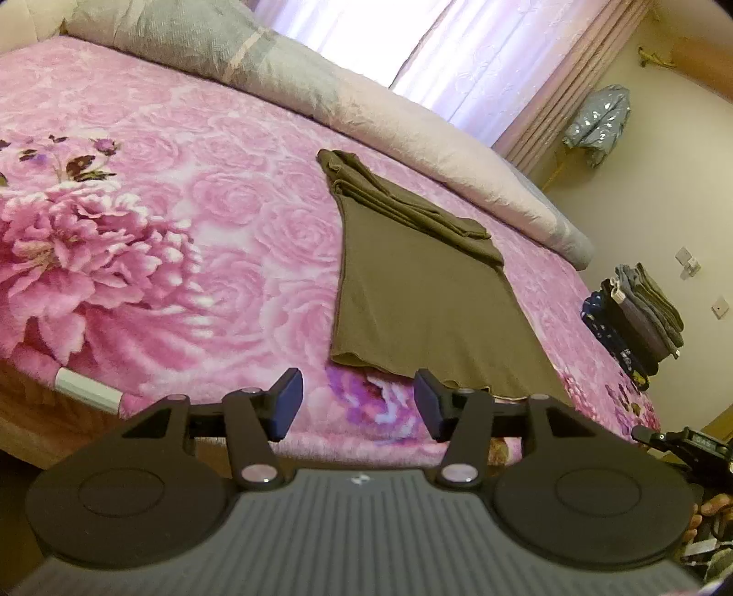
- Tell me the distance from the viewpoint to the spot at (293, 35). Answer in cm.
- About 149.6 cm
- What distance is the spot at (227, 52) from the camera at? Answer in cm.
- About 61.5 cm
- Compare the depth of the spot at (361, 266) and the spot at (502, 464). Which is farther?
- The spot at (361, 266)
- quick q: the spot at (436, 156) farther from cam than the spot at (421, 439)?
- Yep
